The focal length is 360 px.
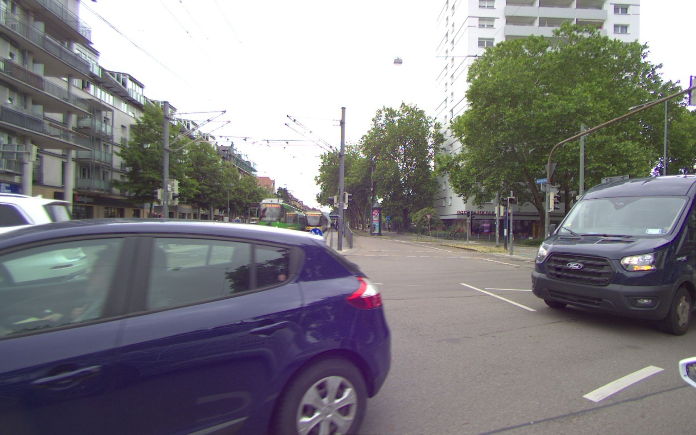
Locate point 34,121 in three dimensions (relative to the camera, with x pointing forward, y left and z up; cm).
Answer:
(2353, 2084, 624)

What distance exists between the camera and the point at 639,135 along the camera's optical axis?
99.6 feet

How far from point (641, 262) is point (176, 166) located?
40.1 m

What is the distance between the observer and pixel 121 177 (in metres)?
41.6

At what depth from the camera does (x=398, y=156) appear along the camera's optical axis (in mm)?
59686

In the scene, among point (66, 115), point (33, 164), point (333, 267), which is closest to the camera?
point (333, 267)

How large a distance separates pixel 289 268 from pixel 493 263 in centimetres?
1360

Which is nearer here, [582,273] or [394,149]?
[582,273]

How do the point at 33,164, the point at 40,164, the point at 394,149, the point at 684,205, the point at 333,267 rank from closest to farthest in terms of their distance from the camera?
the point at 333,267 → the point at 684,205 → the point at 33,164 → the point at 40,164 → the point at 394,149

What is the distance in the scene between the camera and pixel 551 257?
19.3 ft

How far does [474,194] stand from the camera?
43.6m

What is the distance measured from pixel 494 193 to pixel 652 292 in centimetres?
3944

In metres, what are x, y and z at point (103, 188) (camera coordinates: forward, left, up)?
(35.87, 24.80, 3.06)

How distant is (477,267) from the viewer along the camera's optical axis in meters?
12.5

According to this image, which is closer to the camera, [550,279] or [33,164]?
[550,279]

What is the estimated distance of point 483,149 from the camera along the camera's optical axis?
116 feet

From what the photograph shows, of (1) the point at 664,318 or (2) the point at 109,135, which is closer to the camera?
(1) the point at 664,318

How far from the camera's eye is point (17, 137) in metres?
23.7

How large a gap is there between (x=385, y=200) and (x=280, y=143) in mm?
38948

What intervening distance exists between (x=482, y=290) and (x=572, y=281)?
269cm

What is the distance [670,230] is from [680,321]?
4.19 ft

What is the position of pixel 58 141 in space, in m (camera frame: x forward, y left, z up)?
(26.46, 21.65, 5.57)

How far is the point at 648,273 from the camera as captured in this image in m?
4.96
